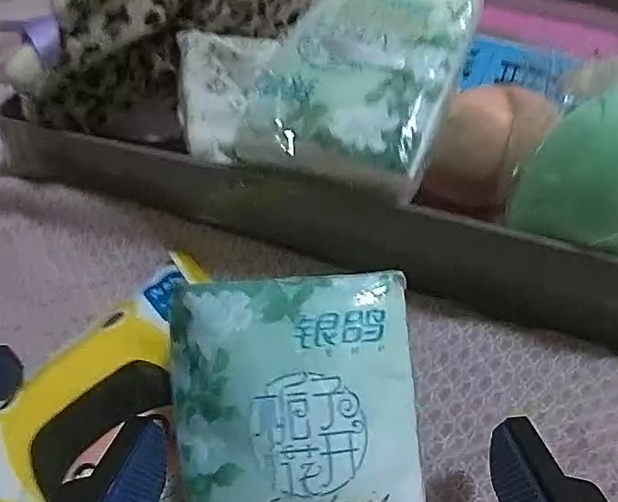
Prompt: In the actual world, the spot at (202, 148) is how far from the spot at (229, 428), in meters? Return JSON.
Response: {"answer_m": 0.089}

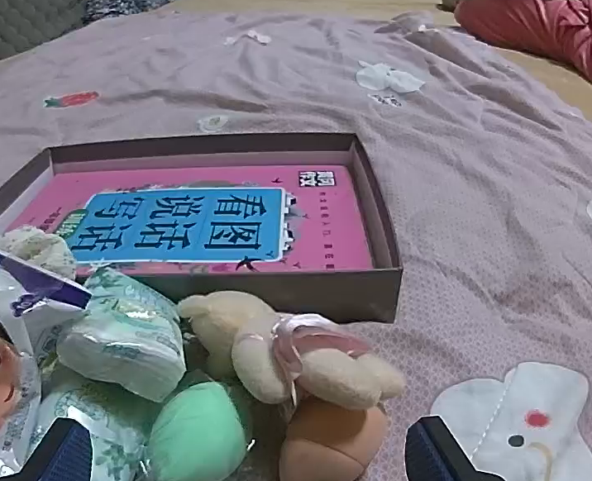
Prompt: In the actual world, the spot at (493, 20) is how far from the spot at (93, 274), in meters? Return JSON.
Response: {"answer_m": 1.042}

